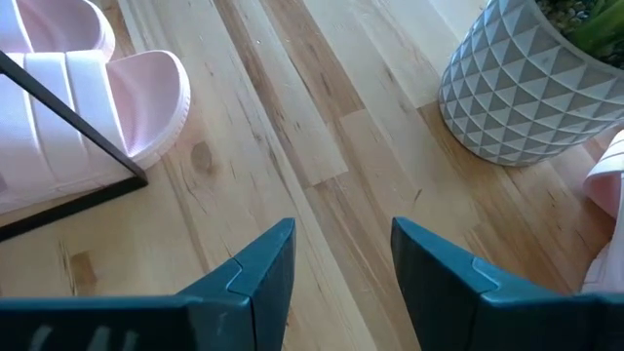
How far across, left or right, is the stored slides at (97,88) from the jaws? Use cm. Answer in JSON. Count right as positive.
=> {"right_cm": -16.5}
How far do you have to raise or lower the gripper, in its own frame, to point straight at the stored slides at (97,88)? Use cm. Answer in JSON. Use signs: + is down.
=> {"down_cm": -3.6}
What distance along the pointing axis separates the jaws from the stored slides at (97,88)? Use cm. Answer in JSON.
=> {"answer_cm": 13.0}
